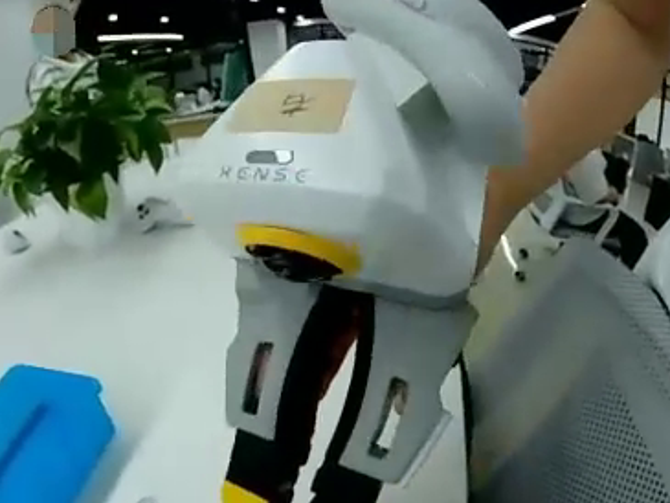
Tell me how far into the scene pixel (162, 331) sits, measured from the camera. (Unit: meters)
It's roughly 0.383 meters from the lens.
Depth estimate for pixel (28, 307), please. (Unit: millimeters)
The depth is 438 millimeters.
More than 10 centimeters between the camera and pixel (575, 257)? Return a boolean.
True
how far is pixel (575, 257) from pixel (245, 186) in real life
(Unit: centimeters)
I get 27.1 centimeters.
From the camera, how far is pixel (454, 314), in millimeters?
Close to 111 millimeters.
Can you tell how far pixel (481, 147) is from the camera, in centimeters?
7.4 centimeters.
